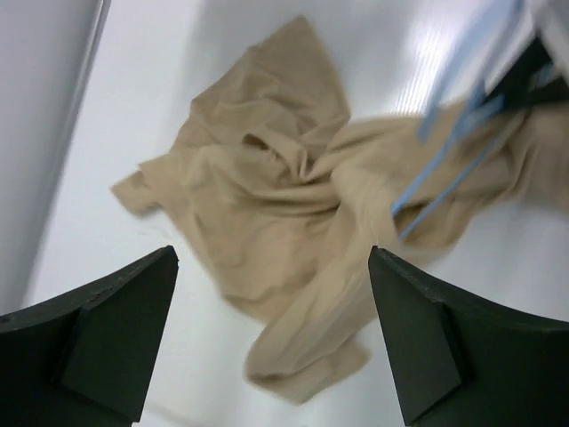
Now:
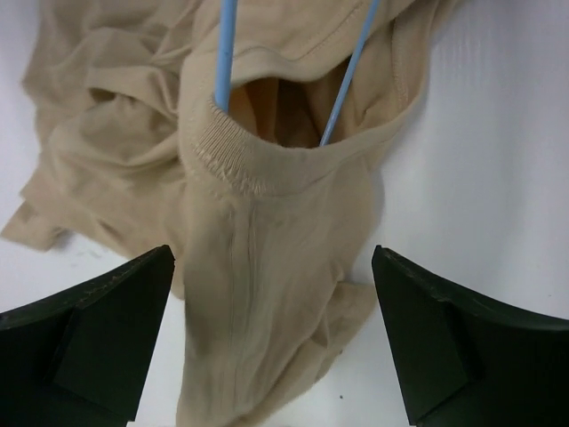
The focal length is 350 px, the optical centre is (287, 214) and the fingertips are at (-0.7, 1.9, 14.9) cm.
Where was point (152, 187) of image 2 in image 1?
[249, 211]
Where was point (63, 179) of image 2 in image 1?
[191, 176]
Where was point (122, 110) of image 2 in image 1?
[269, 160]
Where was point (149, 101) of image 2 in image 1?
[290, 164]
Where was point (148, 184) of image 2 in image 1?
[247, 208]
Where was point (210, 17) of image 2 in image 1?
[350, 135]
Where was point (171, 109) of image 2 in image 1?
[301, 176]
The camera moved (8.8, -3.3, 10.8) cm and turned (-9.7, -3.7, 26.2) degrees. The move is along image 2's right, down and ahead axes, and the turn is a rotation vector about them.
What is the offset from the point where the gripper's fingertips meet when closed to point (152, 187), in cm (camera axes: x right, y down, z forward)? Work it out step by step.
In image 1: (249, 211)
Lens distortion: small
Without the rotation = (249, 211) rotated by (9.7, 3.7, -26.2) degrees = (260, 166)
Shift in x = 260 - 152 = 108 px
Pixels from centre = 260 - 287 = -27 px
Depth = (focal length * move right - pixels from centre * move ahead) / shift = (350 * 8.8 - (-27) * 10.8) / 108 = (3080 - (-291.6)) / 108 = 3371.6 / 108 = 31.2 cm
Right of the camera: about -12.2 cm
Down from the camera: about -2.4 cm
From the fingertips = (right, down, depth) - fingertips = (-12.2, -2.4, 31.2) - (-0.7, 1.9, 14.9) = (-11.5, -4.3, 16.3) cm
Between the fingers? no
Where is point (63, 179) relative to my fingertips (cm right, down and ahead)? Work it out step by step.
In image 1: (191, 176)
Lens distortion: small
Without the rotation = (191, 176) rotated by (9.7, 3.7, -26.2) degrees = (192, 160)
Shift in x = 192 - 63 = 129 px
Pixels from centre = 192 - 287 = -95 px
Depth = (focal length * move right - pixels from centre * move ahead) / shift = (350 * 8.8 - (-95) * 10.8) / 129 = (3080 - (-1026)) / 129 = 4106 / 129 = 31.8 cm
Right of the camera: about -20.6 cm
Down from the camera: about -3.2 cm
From the fingertips = (right, down, depth) - fingertips = (-20.6, -3.2, 31.8) - (-0.7, 1.9, 14.9) = (-19.9, -5.1, 16.9) cm
Between the fingers? no
